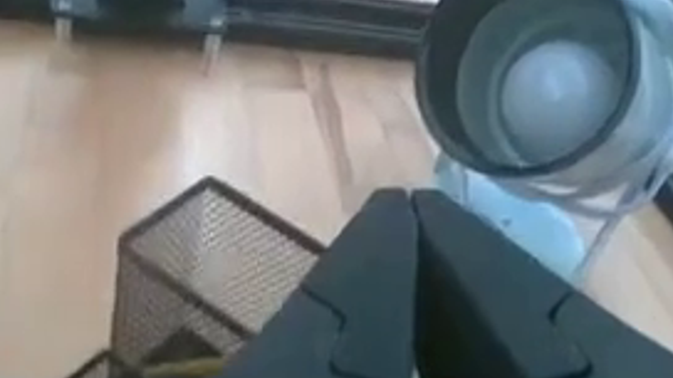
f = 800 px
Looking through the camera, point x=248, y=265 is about thirty-two centimetres away.
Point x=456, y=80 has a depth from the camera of forty-three centimetres.
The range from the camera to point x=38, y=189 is forty-five centimetres.
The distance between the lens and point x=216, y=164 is fifty centimetres.
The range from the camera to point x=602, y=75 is thirty-seven centimetres.
